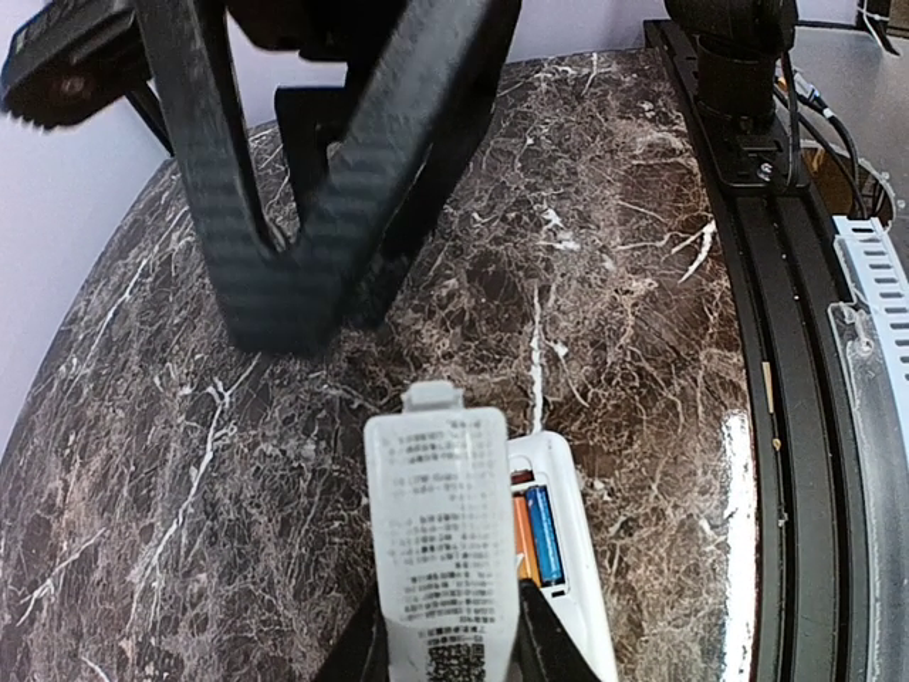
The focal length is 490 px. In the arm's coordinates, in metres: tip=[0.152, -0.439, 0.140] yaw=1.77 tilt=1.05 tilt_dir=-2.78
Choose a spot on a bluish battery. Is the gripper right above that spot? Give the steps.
Bluish battery: at (537, 498)
Spot straight below the gripper: (454, 601)
Offset right in the image ≈ 0.009 m
Offset up in the image ≈ 0.052 m
Image right, in the arm's axes = (cos(yaw), sin(yaw)) = (cos(1.77), sin(1.77)) = (-0.198, 0.980)
Image up, in the arm's axes = (-sin(yaw), cos(yaw)) = (-0.980, -0.198)
Move = offset right * image right + offset up * image up = 0.009 * (-0.198, 0.980) + 0.052 * (-0.980, -0.198) = (-0.053, -0.001) m
Goal = tip + move = (0.152, -0.439) + (-0.053, -0.001) = (0.099, -0.440) m
Distance to move = sqrt((-0.053)^2 + (-0.001)^2) = 0.053 m
Lined up (within 0.02 m)? 0.053 >= 0.02, so no
